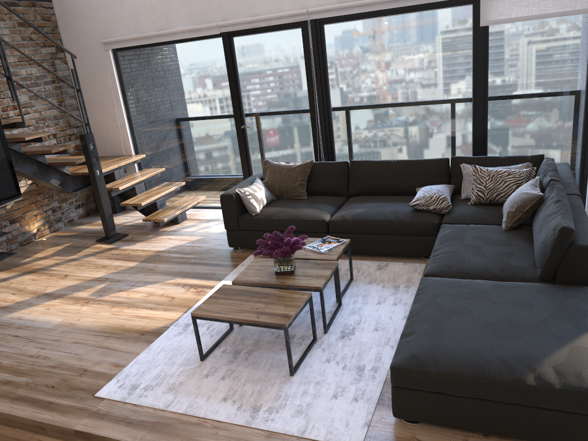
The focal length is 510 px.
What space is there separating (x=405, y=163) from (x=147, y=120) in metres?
3.38

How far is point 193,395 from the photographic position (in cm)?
293

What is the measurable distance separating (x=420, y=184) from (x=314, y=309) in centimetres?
178

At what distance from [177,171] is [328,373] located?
422 cm

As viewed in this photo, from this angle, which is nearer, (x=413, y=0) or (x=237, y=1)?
(x=413, y=0)

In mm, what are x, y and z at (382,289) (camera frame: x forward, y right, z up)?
(3887, 677, -464)

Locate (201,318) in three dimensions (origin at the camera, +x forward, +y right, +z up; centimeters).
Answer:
(312, -56, -55)

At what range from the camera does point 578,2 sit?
4.26 m

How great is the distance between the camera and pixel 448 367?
234cm

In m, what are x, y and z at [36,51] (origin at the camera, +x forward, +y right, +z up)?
(4.91, -2.48, 1.70)

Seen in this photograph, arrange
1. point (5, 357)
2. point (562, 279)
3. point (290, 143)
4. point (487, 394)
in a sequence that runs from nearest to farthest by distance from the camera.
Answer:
1. point (487, 394)
2. point (562, 279)
3. point (5, 357)
4. point (290, 143)

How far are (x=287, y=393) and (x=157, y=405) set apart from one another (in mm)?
745

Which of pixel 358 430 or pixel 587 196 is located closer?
pixel 358 430

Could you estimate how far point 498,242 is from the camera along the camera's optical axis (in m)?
3.54

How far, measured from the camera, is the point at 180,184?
634cm

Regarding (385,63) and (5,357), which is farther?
(385,63)

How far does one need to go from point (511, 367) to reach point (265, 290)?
157cm

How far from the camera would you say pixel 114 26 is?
602 centimetres

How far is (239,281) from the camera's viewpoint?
3491 millimetres

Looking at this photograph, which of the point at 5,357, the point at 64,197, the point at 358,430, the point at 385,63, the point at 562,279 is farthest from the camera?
the point at 64,197

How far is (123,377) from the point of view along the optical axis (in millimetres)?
3178

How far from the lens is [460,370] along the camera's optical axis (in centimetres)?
232

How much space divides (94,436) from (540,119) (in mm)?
4487
